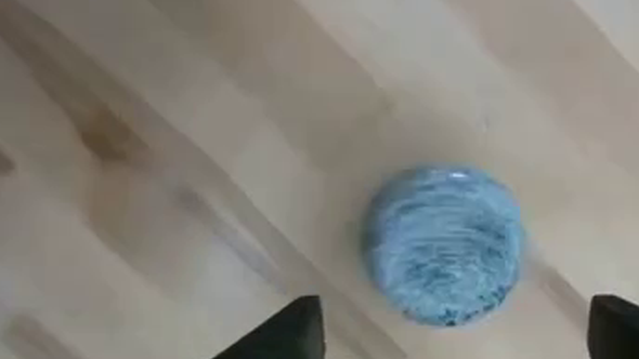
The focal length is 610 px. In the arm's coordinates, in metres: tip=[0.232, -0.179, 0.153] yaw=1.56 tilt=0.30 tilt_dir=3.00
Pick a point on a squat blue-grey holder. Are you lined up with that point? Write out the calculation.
Squat blue-grey holder: pixel (444, 244)
Going straight down, the gripper lands at: (426, 252)
Offset right in the image ≈ 0.007 m
Offset up in the image ≈ 0.003 m
Image right, in the arm's axes = (cos(yaw), sin(yaw)) = (cos(1.56), sin(1.56)) = (0.011, 1.000)
Image up, in the arm's axes = (-sin(yaw), cos(yaw)) = (-1.000, 0.011)
Move = offset right × image right + offset up × image up = 0.007 × (0.011, 1.000) + 0.003 × (-1.000, 0.011) = (-0.003, 0.007) m
New position = tip + move = (0.232, -0.179) + (-0.003, 0.007) = (0.229, -0.172) m
Length of the move = √((-0.003)² + 0.007²) = 0.008 m
Lined up (within 0.02 m)? 0.008 < 0.02, so yes
